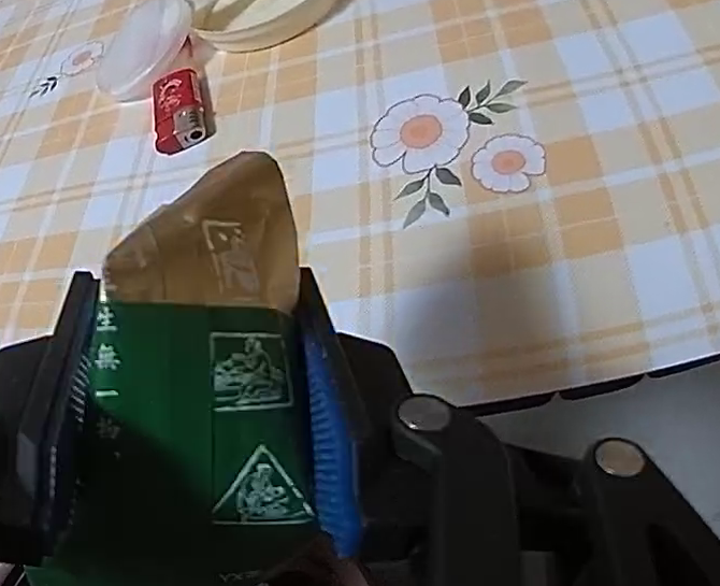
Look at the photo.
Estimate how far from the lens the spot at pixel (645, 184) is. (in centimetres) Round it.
Looks like 21 centimetres.
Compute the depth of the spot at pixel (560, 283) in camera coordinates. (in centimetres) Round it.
Maybe 20 centimetres.
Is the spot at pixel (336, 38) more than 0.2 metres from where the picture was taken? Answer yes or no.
yes
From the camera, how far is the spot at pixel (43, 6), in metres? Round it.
About 0.42 metres.
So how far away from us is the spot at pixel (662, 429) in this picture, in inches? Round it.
I'd say 24 inches.
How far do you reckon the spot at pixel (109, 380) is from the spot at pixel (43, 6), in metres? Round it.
0.44 metres
